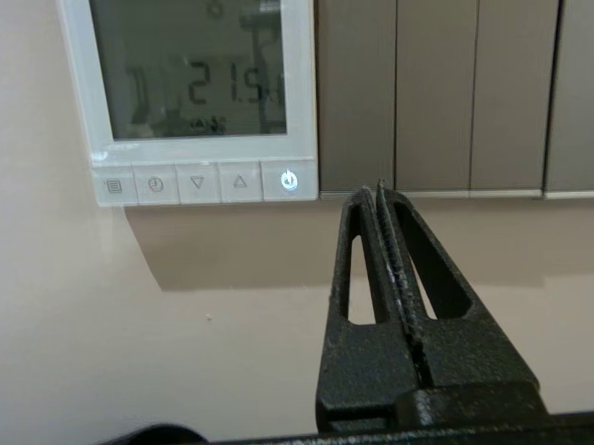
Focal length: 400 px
In terms of depth, which comes first from the camera: the spot at (253, 206) or the panel near (93, 93)?

the panel near (93, 93)

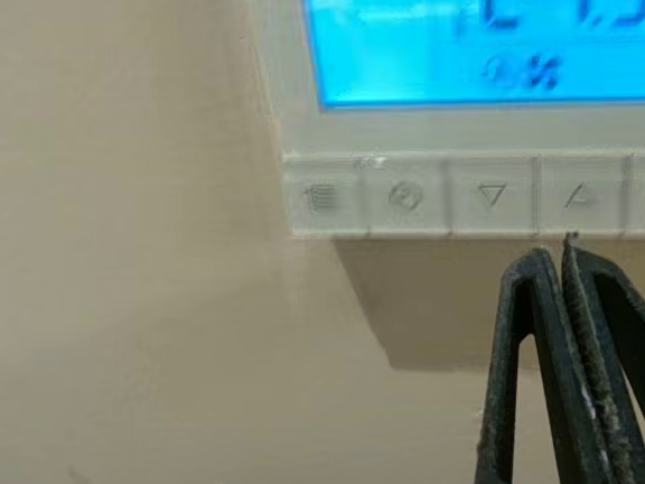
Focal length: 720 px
In terms of depth, which comes first from the camera: the spot at (63, 208) or the buttons near (517, 198)?

the buttons near (517, 198)

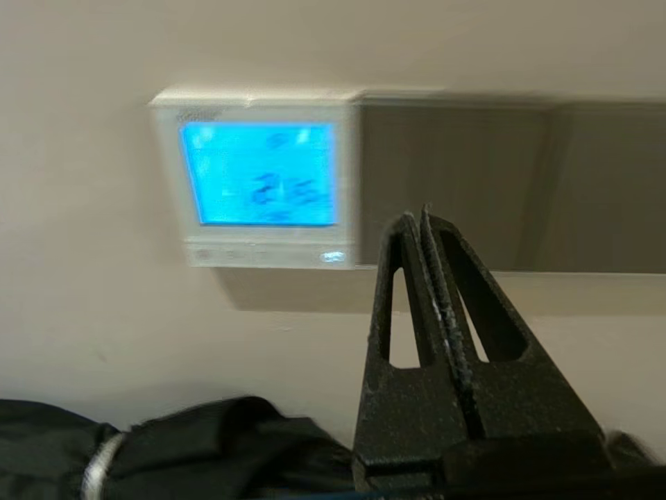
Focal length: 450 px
In terms of depth, which comes first from the camera: the spot at (554, 296) or the spot at (323, 357)?

the spot at (554, 296)

